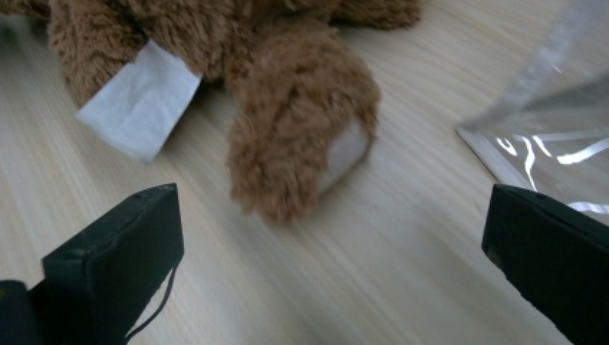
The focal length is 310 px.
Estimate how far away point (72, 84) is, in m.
0.167
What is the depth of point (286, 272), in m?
0.152
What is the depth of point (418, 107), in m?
0.196
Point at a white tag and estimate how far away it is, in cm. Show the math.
Pixel: (140, 101)
Edge pixels: (109, 142), (180, 59)
Apparent span = √((180 - 109)² + (142 - 59)²) = 109 px
Physical span ≈ 5.8 cm
Depth = focal length × physical span / apparent span = 310 × 5.8 / 109 = 16.5 cm
